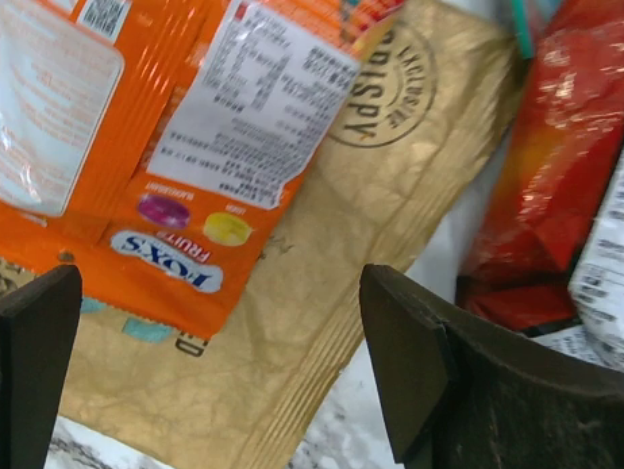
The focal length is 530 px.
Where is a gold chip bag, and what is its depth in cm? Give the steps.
Position in the image: (350, 329)
Opposite edges: (144, 451), (442, 0)
Apparent span = √((442 − 144)² + (451 − 0)²) = 541 px
Real span ≈ 21.9 cm
Distance = focal length × real span ÷ apparent span = 530 × 21.9 ÷ 541 = 21.5 cm
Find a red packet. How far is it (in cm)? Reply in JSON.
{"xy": [566, 152], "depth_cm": 14.9}
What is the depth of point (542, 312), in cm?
16.5
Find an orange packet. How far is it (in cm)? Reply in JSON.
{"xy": [149, 84], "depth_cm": 14.9}
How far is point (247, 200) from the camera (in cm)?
18.0
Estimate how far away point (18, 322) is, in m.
0.105
